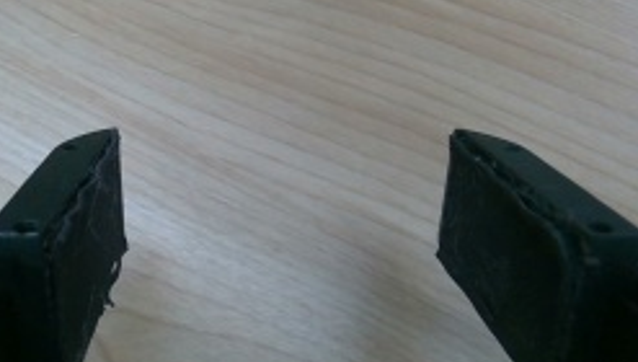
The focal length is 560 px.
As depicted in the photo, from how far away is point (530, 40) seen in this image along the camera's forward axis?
15.9 cm

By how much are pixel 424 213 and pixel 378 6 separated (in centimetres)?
6.1

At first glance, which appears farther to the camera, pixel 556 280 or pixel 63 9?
pixel 63 9

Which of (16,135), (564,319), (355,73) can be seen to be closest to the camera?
(564,319)

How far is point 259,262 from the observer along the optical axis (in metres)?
0.12

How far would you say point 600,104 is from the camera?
0.501ft

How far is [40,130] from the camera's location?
0.13 meters

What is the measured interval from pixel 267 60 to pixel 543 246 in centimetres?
9.0

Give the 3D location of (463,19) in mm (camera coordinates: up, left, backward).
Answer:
(45, -39, -158)

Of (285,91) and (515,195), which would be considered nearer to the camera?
(515,195)

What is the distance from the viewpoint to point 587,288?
0.07 metres

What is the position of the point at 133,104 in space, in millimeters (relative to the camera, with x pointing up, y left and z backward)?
(19, 46, -134)

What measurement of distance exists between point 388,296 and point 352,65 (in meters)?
0.06

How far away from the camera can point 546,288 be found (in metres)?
0.07

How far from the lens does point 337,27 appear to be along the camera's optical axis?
152 millimetres

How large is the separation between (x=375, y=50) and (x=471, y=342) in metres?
0.07

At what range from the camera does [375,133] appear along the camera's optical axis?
0.14 meters

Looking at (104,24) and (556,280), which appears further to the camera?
(104,24)

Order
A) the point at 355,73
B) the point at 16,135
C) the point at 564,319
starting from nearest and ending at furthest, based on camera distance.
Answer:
the point at 564,319 → the point at 16,135 → the point at 355,73

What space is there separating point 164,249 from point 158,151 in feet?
0.08

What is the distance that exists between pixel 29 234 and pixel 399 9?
123mm

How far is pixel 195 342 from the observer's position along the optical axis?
115 mm

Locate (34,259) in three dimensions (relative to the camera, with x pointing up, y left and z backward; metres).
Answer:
(-0.009, 0.034, -0.063)
